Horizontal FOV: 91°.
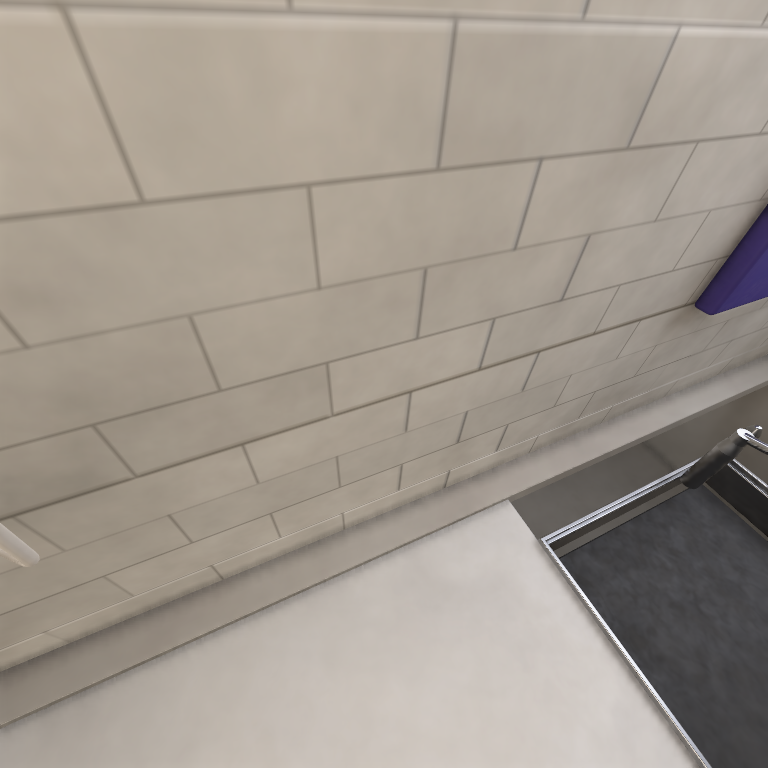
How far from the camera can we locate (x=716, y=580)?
3.575ft

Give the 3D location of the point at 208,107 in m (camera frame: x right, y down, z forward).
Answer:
(-0.153, -0.241, 0.326)

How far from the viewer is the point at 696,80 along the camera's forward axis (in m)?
0.518

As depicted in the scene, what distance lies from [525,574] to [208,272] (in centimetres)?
101.4

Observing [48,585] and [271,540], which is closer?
[48,585]

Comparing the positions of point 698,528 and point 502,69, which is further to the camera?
point 698,528

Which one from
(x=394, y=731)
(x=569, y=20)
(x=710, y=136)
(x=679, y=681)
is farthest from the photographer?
(x=679, y=681)

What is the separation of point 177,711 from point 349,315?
0.893 meters

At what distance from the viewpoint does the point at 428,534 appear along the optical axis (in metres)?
1.041

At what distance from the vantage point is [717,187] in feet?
2.286

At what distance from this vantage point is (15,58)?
26.6 cm

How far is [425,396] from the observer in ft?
2.496

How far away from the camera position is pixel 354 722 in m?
0.771

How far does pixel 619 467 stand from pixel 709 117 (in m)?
2.150

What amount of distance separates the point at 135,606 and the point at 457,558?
77.5 cm

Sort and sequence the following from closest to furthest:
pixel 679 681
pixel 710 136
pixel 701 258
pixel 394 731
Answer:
pixel 710 136 < pixel 394 731 < pixel 701 258 < pixel 679 681

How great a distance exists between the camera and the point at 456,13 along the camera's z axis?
354mm

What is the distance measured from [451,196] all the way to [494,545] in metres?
0.906

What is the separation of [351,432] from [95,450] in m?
0.401

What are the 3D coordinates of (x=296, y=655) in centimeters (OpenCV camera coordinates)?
(-19.8, 61.3, 84.6)

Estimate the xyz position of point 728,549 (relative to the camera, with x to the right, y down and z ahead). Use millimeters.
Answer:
(1061, 510, 1154)

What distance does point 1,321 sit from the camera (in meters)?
0.369
